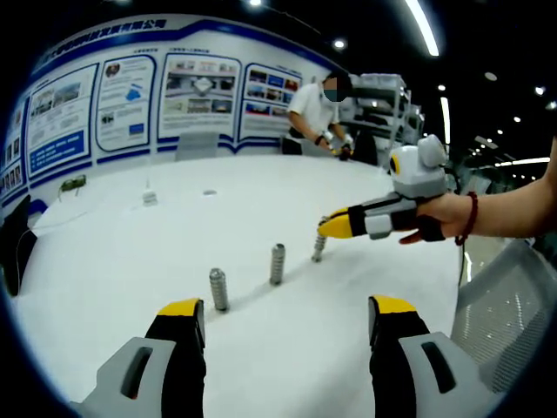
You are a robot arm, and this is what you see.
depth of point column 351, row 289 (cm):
22.3
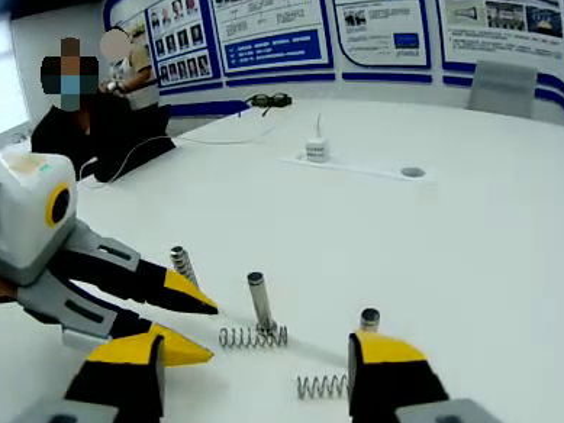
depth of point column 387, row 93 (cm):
202.5
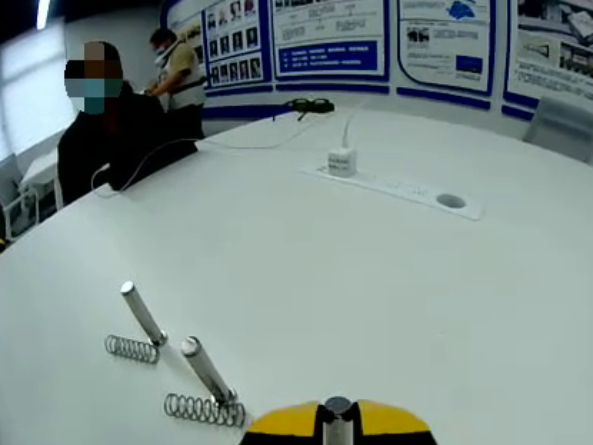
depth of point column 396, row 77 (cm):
196.1
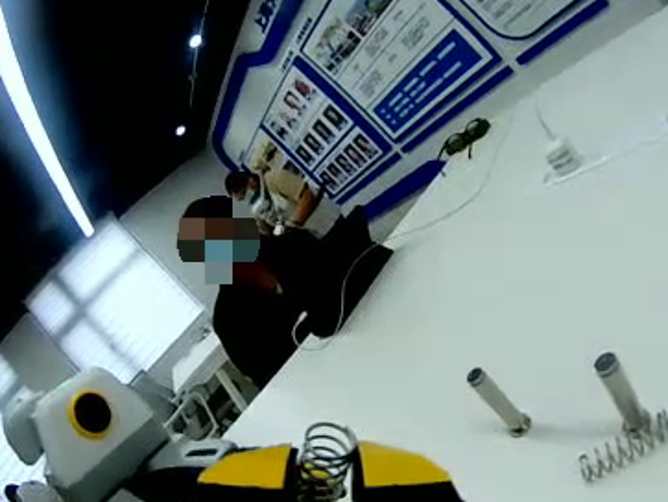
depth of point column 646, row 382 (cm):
15.3
